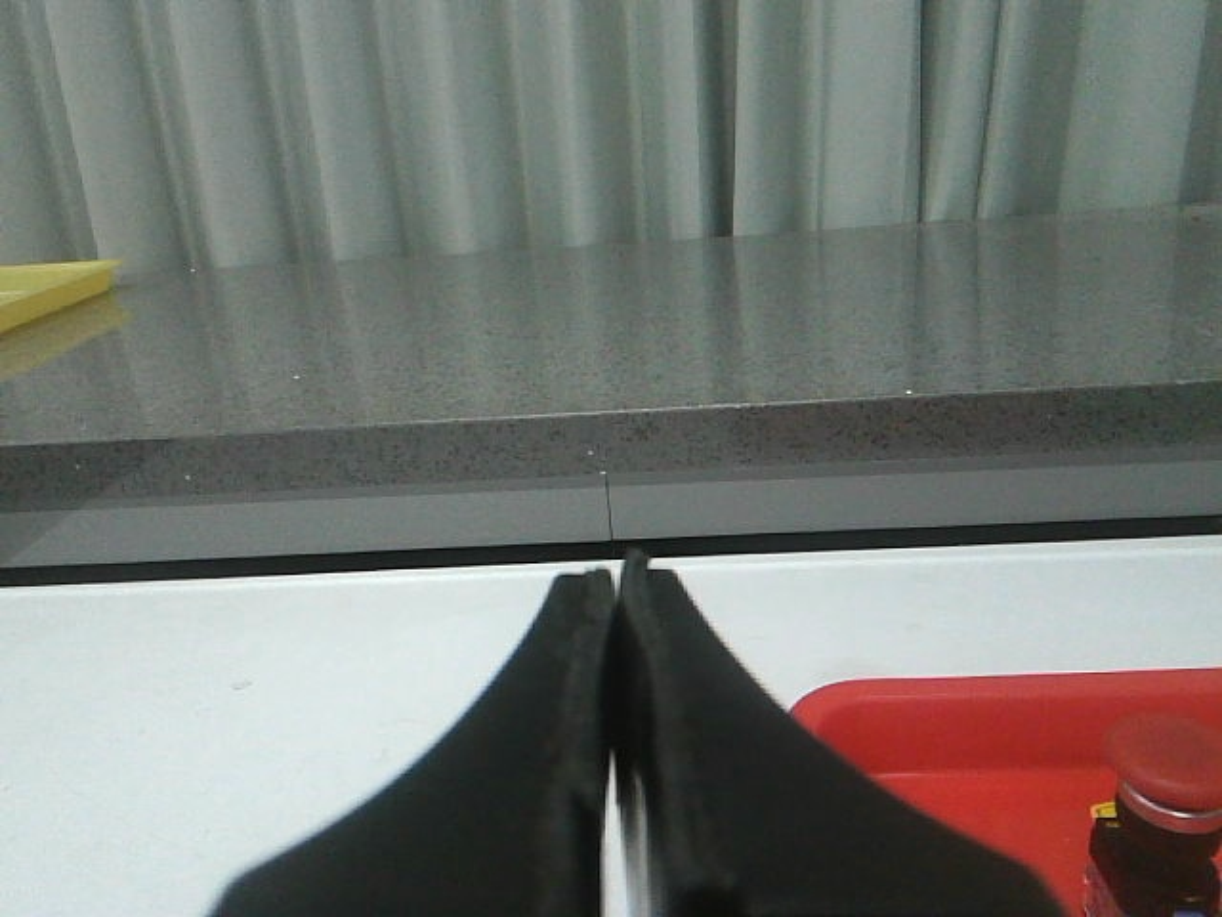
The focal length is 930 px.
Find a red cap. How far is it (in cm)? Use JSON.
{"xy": [1165, 755], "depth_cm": 26.9}
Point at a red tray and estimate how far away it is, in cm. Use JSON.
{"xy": [999, 753], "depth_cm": 37.7}
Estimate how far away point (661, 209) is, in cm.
113.3
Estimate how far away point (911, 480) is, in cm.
55.5
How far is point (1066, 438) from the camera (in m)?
0.53
